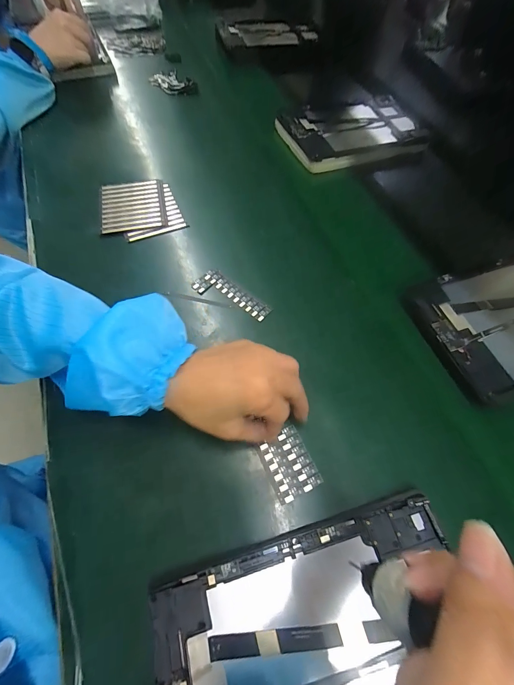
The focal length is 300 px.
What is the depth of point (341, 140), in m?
0.54
